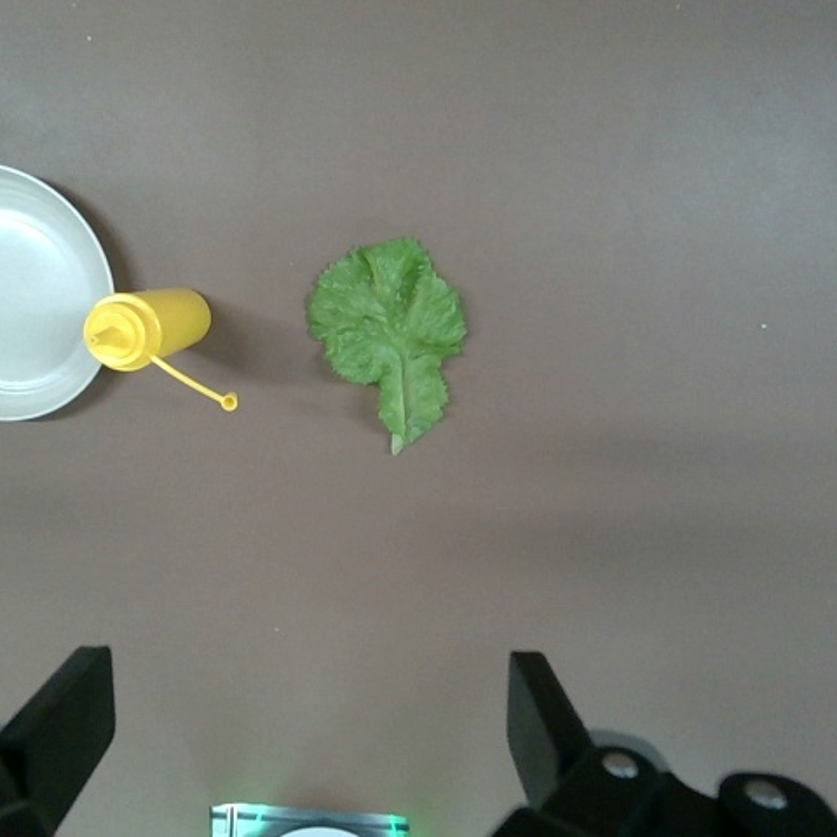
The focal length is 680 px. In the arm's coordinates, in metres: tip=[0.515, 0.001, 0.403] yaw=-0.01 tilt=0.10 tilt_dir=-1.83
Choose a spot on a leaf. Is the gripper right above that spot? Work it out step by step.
Leaf: pixel (386, 321)
Spot straight below the gripper: (355, 390)
Error right in the picture ≈ 0.025 m
Error up in the picture ≈ 0.057 m
Picture right, in the arm's axes = (cos(yaw), sin(yaw)) = (cos(-0.01), sin(-0.01)) = (1.000, -0.010)
Picture up, in the arm's axes = (-sin(yaw), cos(yaw)) = (0.010, 1.000)
Move = error right * picture right + error up * picture up = 0.025 * (1.000, -0.010) + 0.057 * (0.010, 1.000) = (0.026, 0.057) m
Target = tip + move = (0.515, 0.001) + (0.026, 0.057) = (0.541, 0.058) m
Length of the move = sqrt(0.026^2 + 0.057^2) = 0.063 m
Lined up (within 0.02 m)? 0.063 >= 0.02, so no
